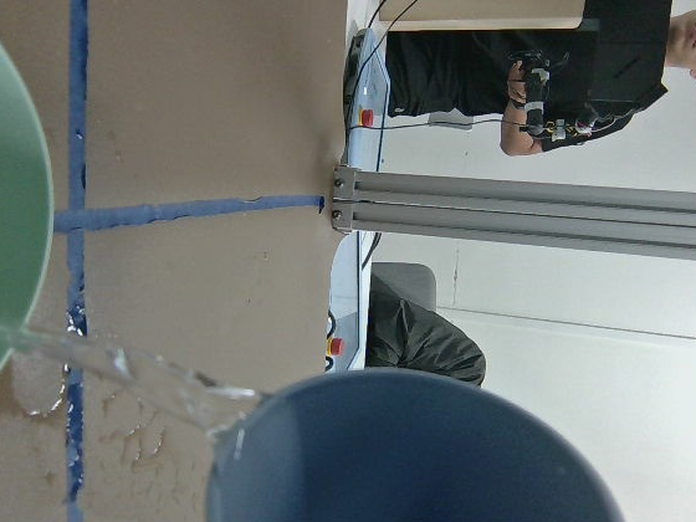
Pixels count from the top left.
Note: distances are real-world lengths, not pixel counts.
As the crow flies, pixel (254,429) to pixel (93,280) is 14 centimeters.
Pixel (73,235) lies at roughly 24 centimeters from the camera.
The distance from the camera to pixel (404,216) is 58 centimeters.
In camera coordinates, pixel (93,280) has a depth of 26 centimeters.
